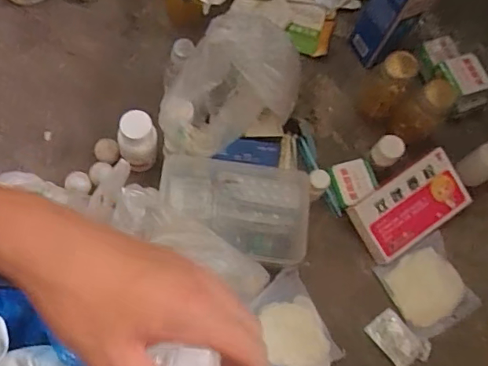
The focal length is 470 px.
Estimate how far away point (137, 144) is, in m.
0.54
